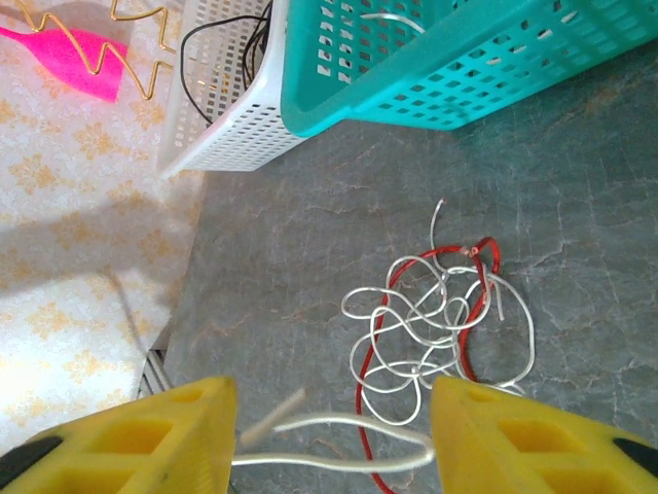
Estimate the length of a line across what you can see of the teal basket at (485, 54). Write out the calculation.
Real span ≈ 15.5 cm
Edges: (285, 68), (587, 68)
Span in the image = 587 − 285 = 302 px
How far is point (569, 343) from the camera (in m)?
0.184
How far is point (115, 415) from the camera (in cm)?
7.1
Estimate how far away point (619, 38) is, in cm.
16.8
